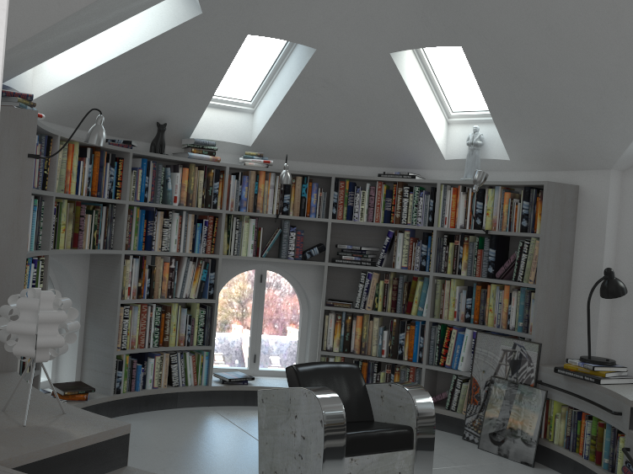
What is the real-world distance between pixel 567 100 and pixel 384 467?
2.73 m

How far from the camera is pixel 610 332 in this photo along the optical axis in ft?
18.5

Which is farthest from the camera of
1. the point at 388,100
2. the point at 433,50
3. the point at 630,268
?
the point at 433,50

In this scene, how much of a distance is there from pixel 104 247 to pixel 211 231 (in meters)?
1.02

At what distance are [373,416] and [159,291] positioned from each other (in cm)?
215

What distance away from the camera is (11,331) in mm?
2854

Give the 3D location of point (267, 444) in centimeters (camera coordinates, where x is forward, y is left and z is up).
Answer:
(450, 30, -125)

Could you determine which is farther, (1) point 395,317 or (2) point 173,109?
(1) point 395,317

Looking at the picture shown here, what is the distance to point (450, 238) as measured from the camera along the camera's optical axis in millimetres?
6370

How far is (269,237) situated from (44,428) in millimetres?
3982

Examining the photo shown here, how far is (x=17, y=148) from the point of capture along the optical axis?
3.77 m

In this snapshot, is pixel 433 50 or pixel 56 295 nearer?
pixel 56 295

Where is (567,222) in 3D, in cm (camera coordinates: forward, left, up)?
(575, -189, 11)

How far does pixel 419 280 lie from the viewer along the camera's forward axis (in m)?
6.42

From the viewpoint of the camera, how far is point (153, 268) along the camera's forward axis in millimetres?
5881

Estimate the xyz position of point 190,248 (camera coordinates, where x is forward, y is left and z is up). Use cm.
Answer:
(617, 104, -10)

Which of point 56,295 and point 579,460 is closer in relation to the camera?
point 56,295

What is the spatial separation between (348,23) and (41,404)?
137 inches

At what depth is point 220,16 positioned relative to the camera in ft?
16.5

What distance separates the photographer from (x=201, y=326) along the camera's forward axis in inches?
245

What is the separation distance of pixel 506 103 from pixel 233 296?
1097 inches

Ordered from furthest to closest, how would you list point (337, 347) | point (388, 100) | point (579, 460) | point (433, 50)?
point (433, 50), point (337, 347), point (388, 100), point (579, 460)

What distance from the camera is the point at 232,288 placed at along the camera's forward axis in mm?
32713
